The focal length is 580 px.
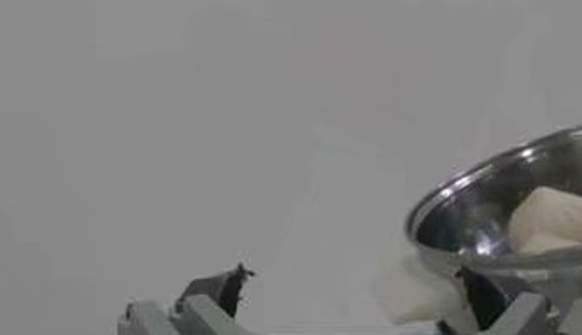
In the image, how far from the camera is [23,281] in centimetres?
70.9

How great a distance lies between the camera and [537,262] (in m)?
0.31

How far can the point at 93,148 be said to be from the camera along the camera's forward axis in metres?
0.69

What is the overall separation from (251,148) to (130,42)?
18.6cm

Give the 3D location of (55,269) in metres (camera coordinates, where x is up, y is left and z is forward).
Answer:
(-0.121, 0.281, 0.709)

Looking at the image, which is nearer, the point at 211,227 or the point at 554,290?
the point at 554,290

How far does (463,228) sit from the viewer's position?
47.6cm

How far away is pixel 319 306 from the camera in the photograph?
73.0cm

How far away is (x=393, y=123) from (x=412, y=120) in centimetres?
2.4

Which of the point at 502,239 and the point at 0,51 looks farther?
the point at 0,51

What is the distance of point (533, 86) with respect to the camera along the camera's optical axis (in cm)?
69.5

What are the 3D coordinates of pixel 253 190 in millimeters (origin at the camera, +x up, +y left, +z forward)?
(-27, 45, 706)

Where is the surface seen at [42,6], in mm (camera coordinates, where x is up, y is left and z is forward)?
(184, 282, 664)

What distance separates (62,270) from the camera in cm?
71.0

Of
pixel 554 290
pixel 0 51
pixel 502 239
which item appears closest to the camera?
pixel 554 290

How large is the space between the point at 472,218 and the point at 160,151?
37.8cm

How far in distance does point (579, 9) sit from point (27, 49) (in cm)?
66.0

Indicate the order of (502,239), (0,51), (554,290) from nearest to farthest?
(554,290)
(502,239)
(0,51)

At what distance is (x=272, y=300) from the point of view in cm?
72.7

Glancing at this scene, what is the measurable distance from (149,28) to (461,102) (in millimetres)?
383

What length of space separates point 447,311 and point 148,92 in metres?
0.45

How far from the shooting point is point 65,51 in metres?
0.67

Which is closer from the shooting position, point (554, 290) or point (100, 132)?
point (554, 290)
